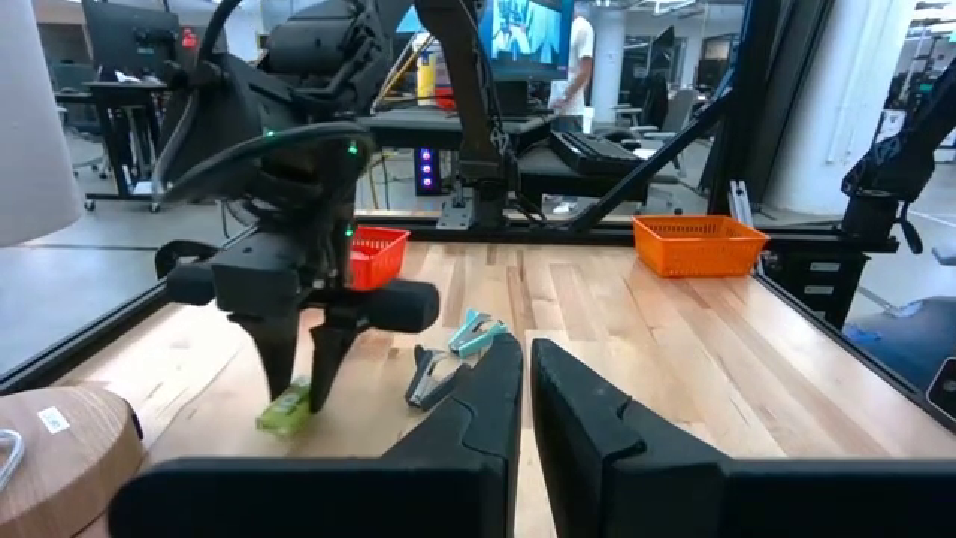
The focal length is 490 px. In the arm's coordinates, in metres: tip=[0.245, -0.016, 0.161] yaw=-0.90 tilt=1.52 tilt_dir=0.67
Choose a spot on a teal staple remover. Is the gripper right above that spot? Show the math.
Teal staple remover: pixel (472, 336)
Where the gripper would land: below the picture
Offset right in the picture: about -0.018 m
Offset up in the picture: about 0.315 m
Picture right, in the arm's axes = (cos(yaw), sin(yaw)) = (cos(-0.90), sin(-0.90)) = (0.622, -0.783)
Picture up, in the arm's axes = (-sin(yaw), cos(yaw)) = (0.783, 0.622)
Move = offset right * picture right + offset up * picture up = -0.018 * (0.622, -0.783) + 0.315 * (0.783, 0.622) = (0.235, 0.210) m
Goal = tip + move = (0.245, -0.016) + (0.235, 0.210) = (0.480, 0.194) m
Length of the move = sqrt(0.235^2 + 0.210^2) = 0.315 m
Lined up (within 0.02 m)? 0.315 >= 0.02, so no
